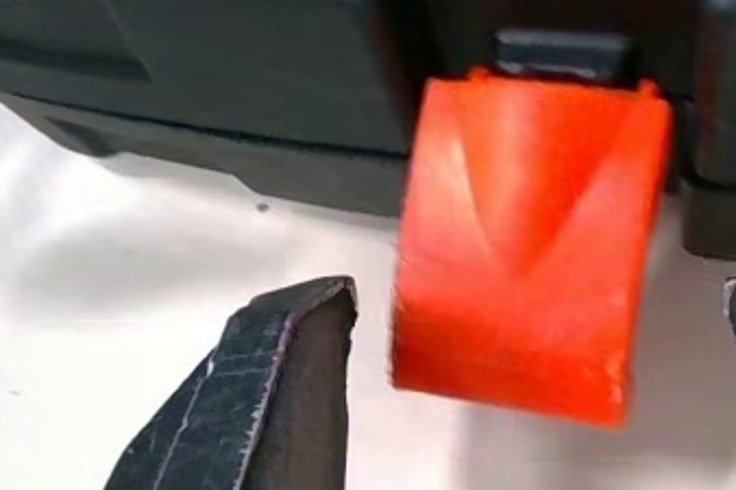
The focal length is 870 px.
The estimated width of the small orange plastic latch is 0.028 meters.
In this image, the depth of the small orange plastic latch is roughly 0.096 meters.
